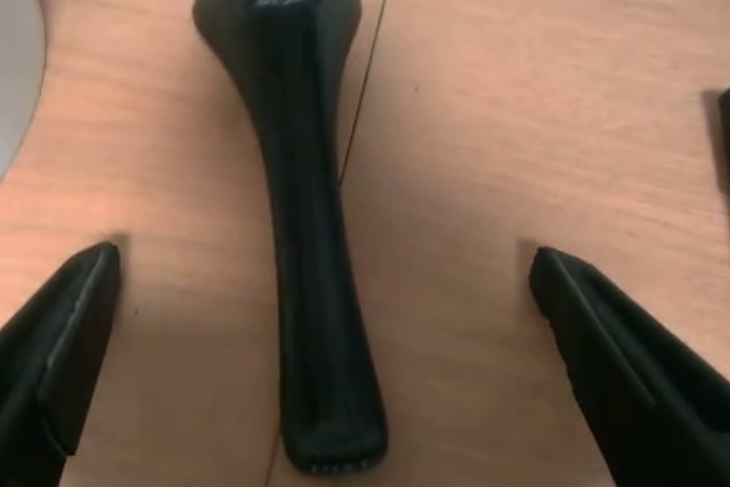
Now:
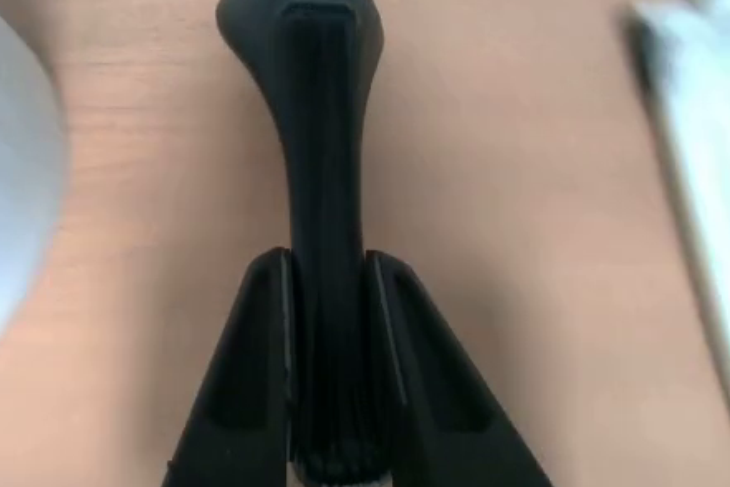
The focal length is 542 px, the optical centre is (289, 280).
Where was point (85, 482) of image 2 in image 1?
out of view
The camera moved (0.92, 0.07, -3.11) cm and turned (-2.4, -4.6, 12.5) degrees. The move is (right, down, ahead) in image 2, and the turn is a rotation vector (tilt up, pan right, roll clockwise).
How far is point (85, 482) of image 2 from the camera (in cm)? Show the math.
Same point in image 1: out of view, so can't triangulate
Depth ≈ 14.5 cm
